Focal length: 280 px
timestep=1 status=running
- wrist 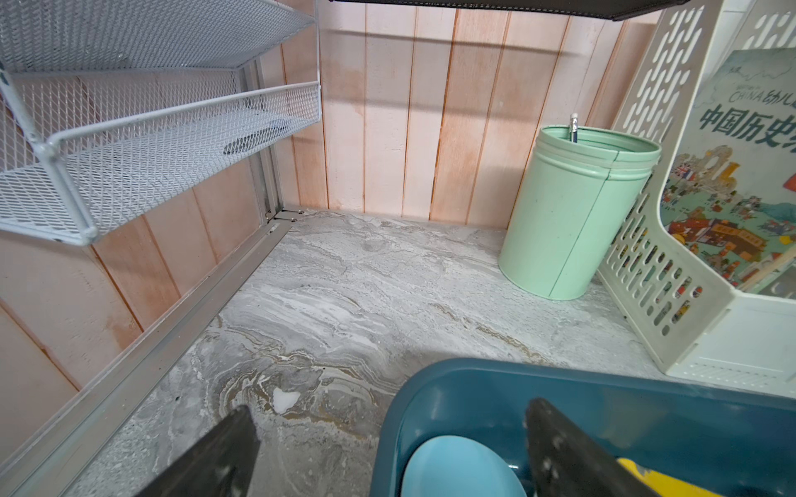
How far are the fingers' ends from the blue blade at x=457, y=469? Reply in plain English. I estimate 9.4 centimetres.
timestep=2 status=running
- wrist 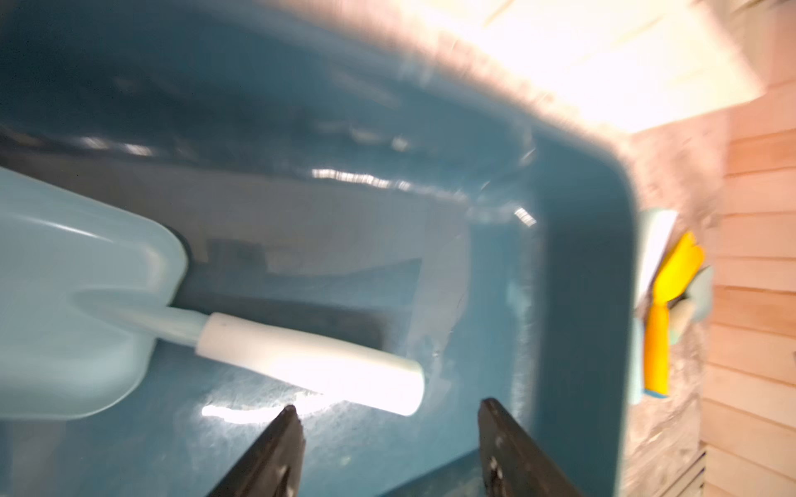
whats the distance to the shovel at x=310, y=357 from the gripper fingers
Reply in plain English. Something like 5.0 centimetres.
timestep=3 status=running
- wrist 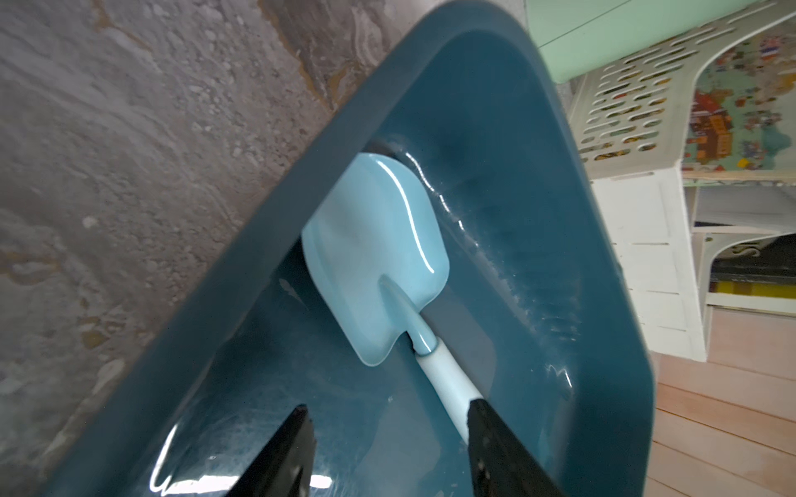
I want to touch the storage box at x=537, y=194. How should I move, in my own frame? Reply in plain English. The move is 7.5 centimetres right, 4.9 centimetres up and 7.8 centimetres forward.
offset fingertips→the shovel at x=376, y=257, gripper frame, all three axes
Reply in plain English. Head 0.8 centimetres left, 2.3 centimetres up and 6.3 centimetres forward.
